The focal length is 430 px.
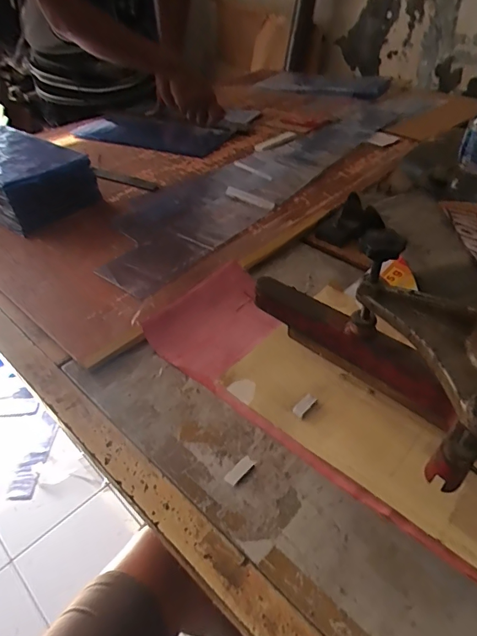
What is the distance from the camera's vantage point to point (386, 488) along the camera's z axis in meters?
0.382

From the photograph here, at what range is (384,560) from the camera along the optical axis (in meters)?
0.346

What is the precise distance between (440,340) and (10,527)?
135.3cm

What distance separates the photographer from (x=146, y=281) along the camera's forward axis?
61.4 cm

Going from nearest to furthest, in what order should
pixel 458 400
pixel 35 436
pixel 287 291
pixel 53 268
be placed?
pixel 458 400 < pixel 287 291 < pixel 53 268 < pixel 35 436

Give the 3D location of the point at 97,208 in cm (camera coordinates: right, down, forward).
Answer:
(-25.2, -19.5, 76.6)

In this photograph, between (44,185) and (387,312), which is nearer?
(387,312)

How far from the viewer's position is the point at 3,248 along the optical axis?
0.693 meters

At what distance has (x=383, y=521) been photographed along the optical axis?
0.366m

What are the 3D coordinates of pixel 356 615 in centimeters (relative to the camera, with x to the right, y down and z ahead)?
(8.7, 22.1, 31.9)

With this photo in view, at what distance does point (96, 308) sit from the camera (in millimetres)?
555

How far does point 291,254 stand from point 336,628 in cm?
47.5

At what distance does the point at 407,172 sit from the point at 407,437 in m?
0.525

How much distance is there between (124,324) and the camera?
53.5 centimetres

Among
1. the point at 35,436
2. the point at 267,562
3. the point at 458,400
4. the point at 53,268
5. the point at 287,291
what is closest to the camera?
the point at 458,400

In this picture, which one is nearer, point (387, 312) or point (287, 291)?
point (387, 312)

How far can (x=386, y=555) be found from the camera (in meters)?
0.348

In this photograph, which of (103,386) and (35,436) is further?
(35,436)

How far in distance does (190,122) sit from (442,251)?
0.819m

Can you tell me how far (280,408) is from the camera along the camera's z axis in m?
0.451

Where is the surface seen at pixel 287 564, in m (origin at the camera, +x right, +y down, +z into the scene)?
(0.039, 0.197, 0.344)

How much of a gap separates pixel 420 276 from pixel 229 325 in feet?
0.793

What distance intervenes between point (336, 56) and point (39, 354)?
5.928ft
